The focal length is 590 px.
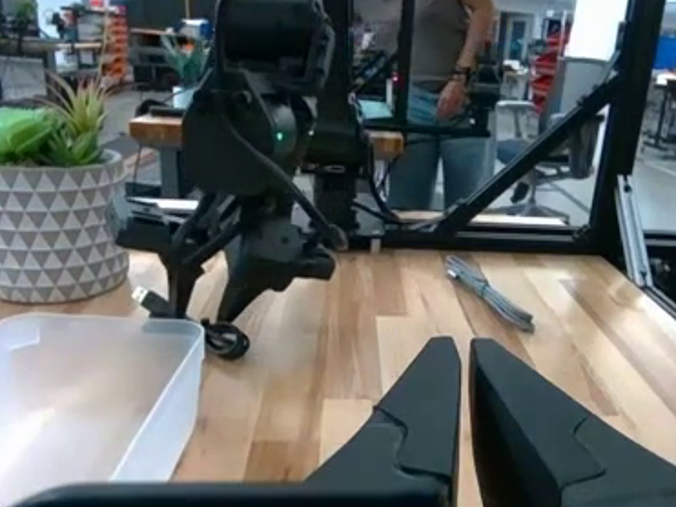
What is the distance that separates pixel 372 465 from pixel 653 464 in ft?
0.097

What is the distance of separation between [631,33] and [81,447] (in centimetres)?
70.9

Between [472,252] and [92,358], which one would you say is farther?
[472,252]

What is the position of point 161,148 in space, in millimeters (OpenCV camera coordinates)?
(-565, -340, 2026)

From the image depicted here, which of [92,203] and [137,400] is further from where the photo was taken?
[92,203]

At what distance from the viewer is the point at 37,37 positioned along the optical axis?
473.7 cm

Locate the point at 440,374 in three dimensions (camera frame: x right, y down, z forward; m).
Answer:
(0.015, 0.018, 0.086)

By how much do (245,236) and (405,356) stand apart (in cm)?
16.7

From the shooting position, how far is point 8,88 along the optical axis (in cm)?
483.7

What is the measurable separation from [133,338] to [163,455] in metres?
0.105

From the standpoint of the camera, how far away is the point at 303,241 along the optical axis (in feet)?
1.584

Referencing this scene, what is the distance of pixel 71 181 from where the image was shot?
1.825 feet

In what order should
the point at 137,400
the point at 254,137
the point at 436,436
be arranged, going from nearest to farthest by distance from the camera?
the point at 436,436
the point at 254,137
the point at 137,400

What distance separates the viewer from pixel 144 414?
416 millimetres

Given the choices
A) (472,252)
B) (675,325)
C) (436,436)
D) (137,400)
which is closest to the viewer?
(436,436)

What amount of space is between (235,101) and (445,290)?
349mm

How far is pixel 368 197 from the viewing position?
31.70 inches

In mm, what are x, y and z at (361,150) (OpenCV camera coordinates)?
(32, -128, 743)

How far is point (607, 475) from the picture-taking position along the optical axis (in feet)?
0.184

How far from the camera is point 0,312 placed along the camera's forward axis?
562 millimetres

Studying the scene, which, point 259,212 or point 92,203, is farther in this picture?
point 92,203

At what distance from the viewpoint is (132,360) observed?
426mm

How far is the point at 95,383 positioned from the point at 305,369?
14.9cm
